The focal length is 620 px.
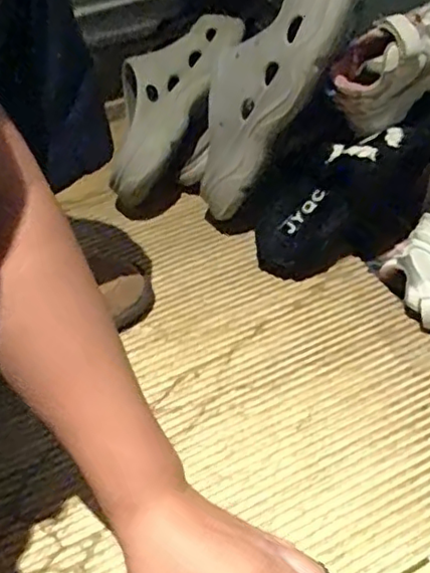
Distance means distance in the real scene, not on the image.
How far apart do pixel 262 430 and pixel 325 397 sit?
0.220 feet

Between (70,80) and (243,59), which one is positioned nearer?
(70,80)

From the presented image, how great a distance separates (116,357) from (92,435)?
0.050 metres

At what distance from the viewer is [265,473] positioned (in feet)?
1.732

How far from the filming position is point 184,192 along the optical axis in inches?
30.78

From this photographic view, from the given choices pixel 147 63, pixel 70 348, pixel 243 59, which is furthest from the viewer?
pixel 147 63

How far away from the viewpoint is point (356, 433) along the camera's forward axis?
0.539m

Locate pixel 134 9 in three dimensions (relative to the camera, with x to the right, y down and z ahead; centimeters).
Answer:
(-12.3, -42.7, 100.3)

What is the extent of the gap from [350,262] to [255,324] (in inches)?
5.17

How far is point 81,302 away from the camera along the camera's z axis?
0.383 metres

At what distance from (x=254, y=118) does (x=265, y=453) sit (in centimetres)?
32.9

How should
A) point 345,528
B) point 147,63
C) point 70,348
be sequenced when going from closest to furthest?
point 70,348 → point 345,528 → point 147,63

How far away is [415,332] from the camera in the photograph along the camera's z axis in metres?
0.612

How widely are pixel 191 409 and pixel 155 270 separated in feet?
0.633

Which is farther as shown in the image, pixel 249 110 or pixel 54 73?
pixel 249 110

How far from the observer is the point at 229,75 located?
63.8 cm

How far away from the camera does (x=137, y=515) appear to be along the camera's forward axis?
362mm

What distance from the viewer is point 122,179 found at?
2.443ft

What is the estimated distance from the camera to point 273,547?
0.377 metres

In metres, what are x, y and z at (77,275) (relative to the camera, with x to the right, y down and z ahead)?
(-0.083, -0.006, 0.386)

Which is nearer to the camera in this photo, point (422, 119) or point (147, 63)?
point (422, 119)

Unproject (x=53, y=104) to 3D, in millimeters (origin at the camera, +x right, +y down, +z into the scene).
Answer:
(-123, -140, 499)

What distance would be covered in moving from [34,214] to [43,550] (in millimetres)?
288
